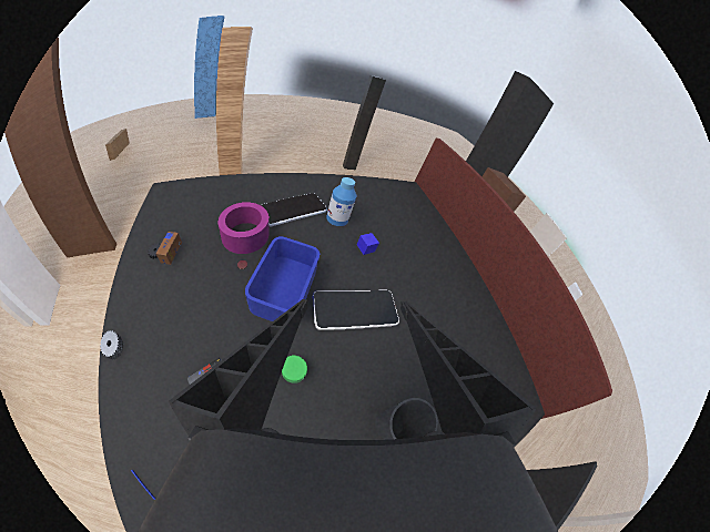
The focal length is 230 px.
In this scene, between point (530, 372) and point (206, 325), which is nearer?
point (206, 325)

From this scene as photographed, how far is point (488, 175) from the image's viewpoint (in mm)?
1271

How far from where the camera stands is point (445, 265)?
1.868 feet

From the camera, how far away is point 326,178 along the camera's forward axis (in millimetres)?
665

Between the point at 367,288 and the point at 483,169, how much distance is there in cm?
181.8

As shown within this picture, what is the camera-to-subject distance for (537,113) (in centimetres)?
122.1

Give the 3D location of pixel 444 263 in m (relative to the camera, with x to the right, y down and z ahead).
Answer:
(0.230, -0.007, 0.573)

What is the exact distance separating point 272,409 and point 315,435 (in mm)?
73

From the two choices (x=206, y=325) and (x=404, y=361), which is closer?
(x=206, y=325)

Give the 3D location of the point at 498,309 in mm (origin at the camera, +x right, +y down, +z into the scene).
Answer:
(378, 115, 528)

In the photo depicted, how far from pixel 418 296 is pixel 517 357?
0.31 metres

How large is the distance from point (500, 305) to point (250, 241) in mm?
611

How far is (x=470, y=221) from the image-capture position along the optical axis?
603 mm

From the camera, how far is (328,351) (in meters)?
0.36

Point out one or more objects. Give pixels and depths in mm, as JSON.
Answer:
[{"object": "bin", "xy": [282, 277], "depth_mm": 420}, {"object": "coin", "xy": [242, 264], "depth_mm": 413}, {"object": "cube", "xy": [367, 244], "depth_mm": 492}, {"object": "cylinder", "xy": [294, 369], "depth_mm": 306}, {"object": "bottle", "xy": [342, 203], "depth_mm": 496}, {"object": "cup", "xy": [407, 420], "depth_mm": 303}]

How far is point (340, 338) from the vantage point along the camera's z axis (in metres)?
0.38

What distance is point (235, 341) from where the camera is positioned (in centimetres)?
32.7

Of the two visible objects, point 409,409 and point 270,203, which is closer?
point 409,409
